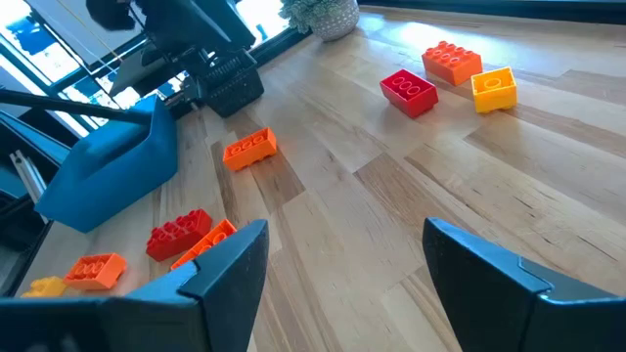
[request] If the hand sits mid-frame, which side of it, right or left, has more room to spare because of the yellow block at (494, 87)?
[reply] left
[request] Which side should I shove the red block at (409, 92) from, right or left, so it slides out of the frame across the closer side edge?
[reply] left
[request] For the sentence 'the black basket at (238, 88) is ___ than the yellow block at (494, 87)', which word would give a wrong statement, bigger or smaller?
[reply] smaller
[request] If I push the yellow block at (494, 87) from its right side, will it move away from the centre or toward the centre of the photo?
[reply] toward the centre
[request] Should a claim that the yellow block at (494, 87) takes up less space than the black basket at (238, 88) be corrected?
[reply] no
